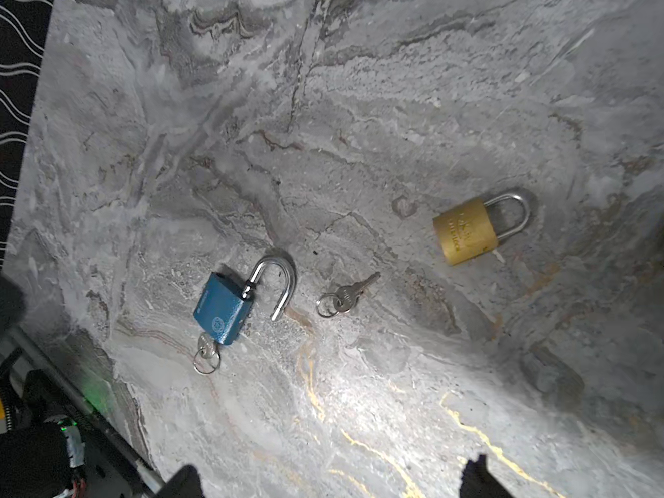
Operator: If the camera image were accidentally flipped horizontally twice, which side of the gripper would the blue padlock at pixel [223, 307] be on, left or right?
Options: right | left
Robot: left
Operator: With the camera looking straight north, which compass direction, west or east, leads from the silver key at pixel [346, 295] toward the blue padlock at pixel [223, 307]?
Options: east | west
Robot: west
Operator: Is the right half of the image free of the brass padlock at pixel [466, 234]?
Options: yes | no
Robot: no
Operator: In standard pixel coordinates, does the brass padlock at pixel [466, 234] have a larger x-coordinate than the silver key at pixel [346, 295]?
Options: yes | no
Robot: yes
